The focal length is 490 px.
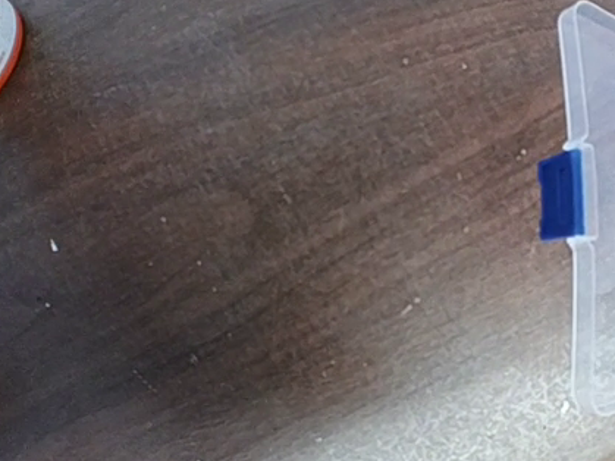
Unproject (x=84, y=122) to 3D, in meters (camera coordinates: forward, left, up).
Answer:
(0.171, 0.084, 0.041)

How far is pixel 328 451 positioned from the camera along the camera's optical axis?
15.6 centimetres

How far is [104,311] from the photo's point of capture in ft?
0.540

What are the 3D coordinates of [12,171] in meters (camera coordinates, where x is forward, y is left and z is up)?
(0.171, 0.117, 0.025)

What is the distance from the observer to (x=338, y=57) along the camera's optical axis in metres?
0.167

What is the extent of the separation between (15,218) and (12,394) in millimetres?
67

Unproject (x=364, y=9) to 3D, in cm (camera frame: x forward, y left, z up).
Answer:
(16.8, -1.9, 8.1)

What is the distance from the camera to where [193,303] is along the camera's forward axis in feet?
0.535

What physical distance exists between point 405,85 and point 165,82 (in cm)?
8.6

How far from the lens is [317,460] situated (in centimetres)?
15.6

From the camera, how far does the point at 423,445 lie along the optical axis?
15.4 centimetres

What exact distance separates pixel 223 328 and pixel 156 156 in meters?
0.064

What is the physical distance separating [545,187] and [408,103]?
5.5 cm

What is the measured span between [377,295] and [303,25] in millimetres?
99

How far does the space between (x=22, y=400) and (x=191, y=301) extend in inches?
3.28

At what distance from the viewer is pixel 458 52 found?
6.49 inches

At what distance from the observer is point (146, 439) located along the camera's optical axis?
0.526ft

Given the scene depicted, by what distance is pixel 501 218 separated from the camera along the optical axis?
15.9 centimetres
